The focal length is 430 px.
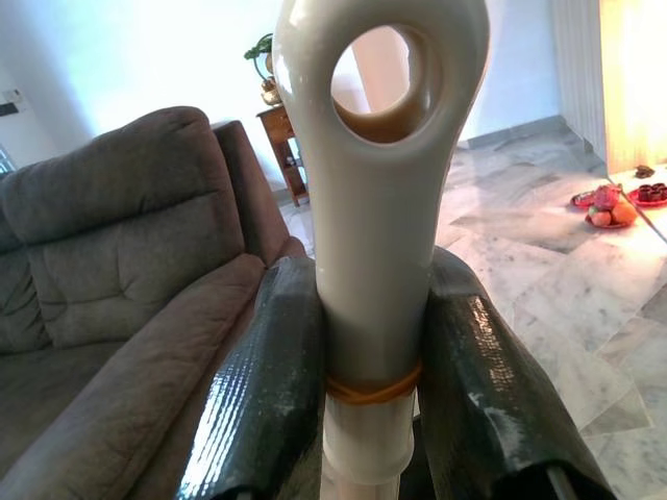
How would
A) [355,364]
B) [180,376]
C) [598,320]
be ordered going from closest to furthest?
[355,364]
[180,376]
[598,320]

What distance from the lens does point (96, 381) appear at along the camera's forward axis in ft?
2.664

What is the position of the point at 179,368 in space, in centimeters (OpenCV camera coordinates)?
(-29.0, 22.1, 79.2)

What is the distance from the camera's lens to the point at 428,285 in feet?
0.245

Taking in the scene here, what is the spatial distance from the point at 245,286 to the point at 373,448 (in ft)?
2.873

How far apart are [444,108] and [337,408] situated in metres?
0.061

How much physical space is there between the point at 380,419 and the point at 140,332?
90.1 centimetres

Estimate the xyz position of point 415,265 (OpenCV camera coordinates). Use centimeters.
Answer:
(1.3, 0.2, 6.8)

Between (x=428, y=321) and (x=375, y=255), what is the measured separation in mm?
19

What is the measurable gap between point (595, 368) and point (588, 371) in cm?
2.0

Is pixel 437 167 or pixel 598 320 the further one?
pixel 598 320

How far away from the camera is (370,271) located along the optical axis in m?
0.067

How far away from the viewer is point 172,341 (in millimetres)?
821

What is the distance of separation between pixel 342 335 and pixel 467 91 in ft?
0.149

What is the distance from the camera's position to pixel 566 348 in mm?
1110

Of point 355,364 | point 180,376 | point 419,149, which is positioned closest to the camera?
point 419,149

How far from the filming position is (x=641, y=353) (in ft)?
3.352

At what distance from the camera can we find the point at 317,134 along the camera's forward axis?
60 millimetres

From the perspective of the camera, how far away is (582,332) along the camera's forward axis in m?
1.138

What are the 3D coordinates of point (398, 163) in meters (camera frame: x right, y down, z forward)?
(0.009, -0.012, 0.059)

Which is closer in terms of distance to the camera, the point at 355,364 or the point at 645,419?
the point at 355,364

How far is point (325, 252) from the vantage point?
71mm

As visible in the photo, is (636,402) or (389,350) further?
(636,402)
